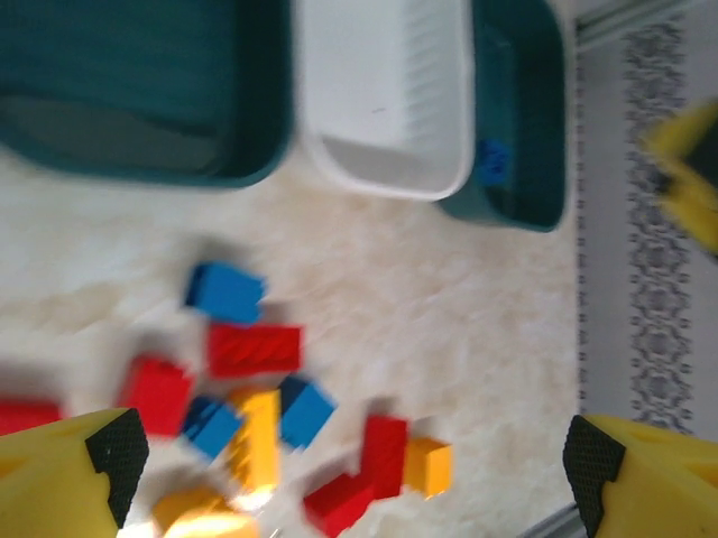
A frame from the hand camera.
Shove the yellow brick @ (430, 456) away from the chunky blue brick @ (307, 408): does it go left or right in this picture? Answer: right
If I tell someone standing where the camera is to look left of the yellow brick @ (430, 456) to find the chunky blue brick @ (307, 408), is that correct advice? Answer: yes
